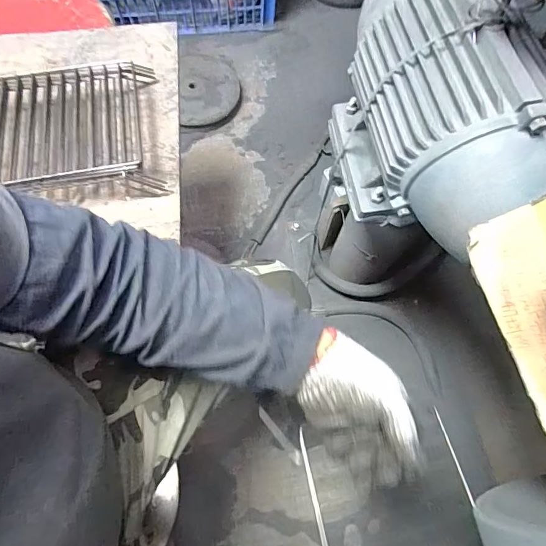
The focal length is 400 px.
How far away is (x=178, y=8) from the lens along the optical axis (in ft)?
4.15

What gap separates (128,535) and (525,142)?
0.56m

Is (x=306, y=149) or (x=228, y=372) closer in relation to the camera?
(x=228, y=372)

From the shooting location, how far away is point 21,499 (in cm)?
27.5

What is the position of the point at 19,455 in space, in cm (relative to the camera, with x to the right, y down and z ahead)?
(-16.6, 11.8, 27.5)

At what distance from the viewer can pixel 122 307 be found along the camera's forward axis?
349mm

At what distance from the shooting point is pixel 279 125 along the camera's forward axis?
1191mm

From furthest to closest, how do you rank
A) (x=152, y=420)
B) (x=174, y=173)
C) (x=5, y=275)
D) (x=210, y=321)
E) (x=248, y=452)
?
(x=248, y=452), (x=174, y=173), (x=152, y=420), (x=210, y=321), (x=5, y=275)

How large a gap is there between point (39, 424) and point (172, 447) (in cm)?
23.0

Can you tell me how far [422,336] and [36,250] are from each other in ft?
2.87

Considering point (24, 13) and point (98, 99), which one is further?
point (24, 13)

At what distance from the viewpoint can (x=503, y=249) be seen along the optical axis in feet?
0.97

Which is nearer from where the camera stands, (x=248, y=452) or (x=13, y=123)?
(x=13, y=123)

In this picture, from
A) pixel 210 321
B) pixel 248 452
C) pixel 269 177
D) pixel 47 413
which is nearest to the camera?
pixel 47 413

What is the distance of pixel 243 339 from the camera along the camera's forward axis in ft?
1.23

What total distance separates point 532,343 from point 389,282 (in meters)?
0.64

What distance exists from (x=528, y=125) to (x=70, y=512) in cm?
50.0

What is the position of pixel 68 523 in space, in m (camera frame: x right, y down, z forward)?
(-0.151, 0.182, 0.314)

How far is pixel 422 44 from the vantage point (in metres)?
0.41

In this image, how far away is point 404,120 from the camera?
434 millimetres

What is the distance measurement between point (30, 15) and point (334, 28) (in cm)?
94.9

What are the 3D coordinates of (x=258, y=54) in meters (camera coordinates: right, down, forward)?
(-0.049, -0.760, 1.314)

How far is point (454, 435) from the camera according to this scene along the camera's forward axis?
91.7cm
